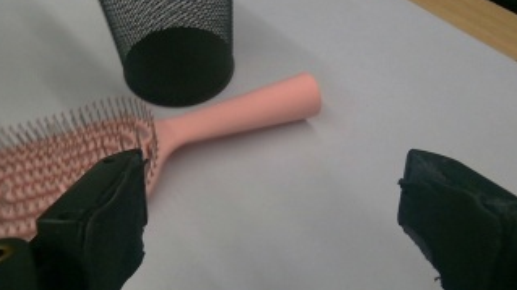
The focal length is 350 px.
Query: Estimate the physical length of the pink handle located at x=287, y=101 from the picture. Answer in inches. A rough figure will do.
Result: 4
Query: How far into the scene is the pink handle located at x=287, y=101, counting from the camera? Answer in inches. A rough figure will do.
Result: 9
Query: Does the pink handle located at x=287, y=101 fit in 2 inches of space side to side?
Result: Yes.
